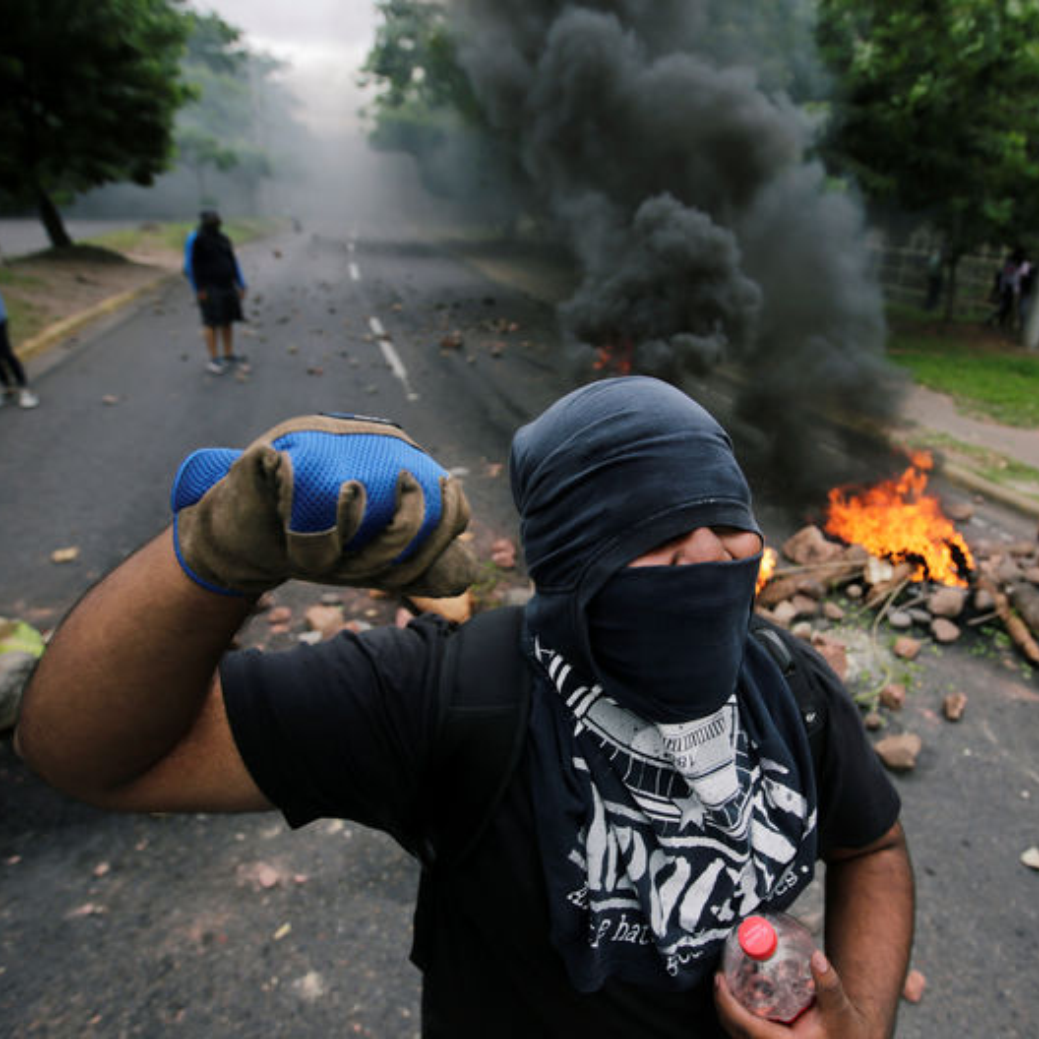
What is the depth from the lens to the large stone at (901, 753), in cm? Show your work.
Opposite edges: (874, 748), (922, 748)
Actual span parallel to the image plane ≈ 23.8 cm
Span in pixels = 922 - 874 = 48 px
Focal length ≈ 690 px
Distance = focal length × actual span / span in pixels = 690 × 23.8 / 48 = 342.1 cm
